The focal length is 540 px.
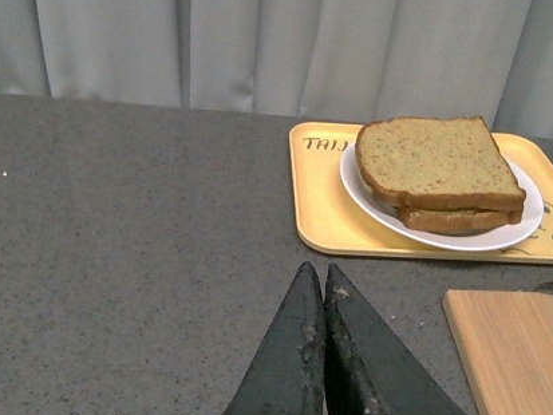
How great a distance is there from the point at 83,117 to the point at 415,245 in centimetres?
42.4

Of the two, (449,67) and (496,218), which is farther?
(449,67)

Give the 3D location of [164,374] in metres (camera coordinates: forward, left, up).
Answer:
(0.377, 0.079, -0.116)

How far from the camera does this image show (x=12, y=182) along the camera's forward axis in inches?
21.22

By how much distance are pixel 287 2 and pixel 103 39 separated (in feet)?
0.747

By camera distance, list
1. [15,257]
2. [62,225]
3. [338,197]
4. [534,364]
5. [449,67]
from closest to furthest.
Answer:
[534,364] < [15,257] < [62,225] < [338,197] < [449,67]

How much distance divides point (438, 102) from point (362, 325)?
656 millimetres

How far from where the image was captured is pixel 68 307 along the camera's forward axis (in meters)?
0.417

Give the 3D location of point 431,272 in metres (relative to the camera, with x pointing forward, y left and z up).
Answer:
(0.490, -0.140, -0.058)

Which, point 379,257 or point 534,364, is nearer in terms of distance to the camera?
point 534,364

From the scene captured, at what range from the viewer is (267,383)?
6.9cm

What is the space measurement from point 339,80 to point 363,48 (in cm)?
5.0

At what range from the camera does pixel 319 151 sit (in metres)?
0.632

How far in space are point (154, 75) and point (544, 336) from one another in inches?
20.15

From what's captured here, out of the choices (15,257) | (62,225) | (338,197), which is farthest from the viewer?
(338,197)

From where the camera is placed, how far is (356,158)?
1.700 ft

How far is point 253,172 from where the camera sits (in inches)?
23.25

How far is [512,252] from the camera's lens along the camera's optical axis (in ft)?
1.700

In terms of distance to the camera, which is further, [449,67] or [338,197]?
[449,67]

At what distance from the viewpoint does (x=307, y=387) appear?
6.8cm

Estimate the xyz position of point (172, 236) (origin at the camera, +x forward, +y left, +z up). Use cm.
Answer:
(49.3, 9.6, -2.6)

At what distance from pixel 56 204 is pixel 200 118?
0.740 ft

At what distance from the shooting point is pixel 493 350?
40.5 centimetres
